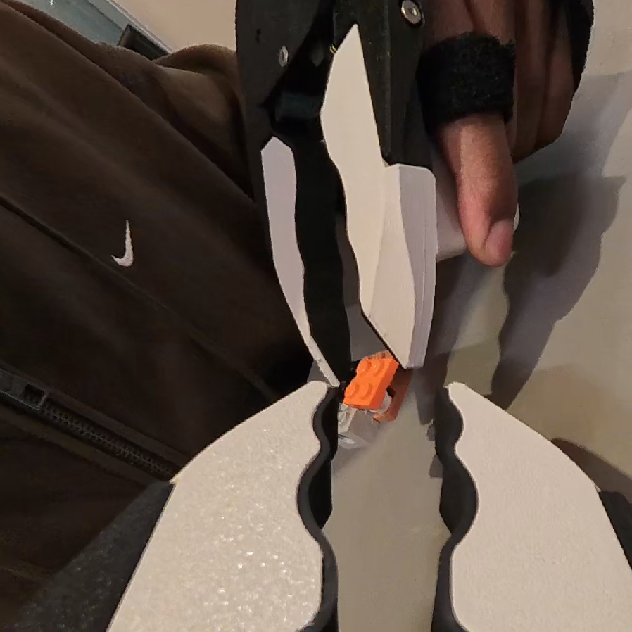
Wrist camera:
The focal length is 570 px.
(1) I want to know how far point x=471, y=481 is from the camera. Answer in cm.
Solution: 9.0 cm.
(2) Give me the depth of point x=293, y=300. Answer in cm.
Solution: It's about 21.1 cm away.
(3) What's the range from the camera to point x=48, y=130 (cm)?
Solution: Somewhere near 32.8 cm.
